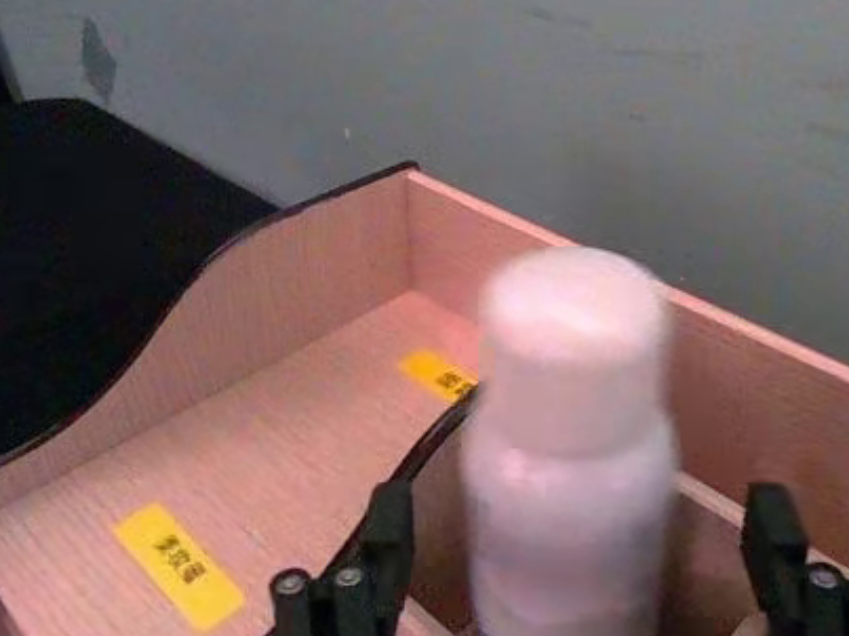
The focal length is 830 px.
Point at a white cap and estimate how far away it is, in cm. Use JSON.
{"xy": [571, 314], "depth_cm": 14.5}
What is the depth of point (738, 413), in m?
0.248
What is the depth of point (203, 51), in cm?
57.4
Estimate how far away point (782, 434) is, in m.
0.240
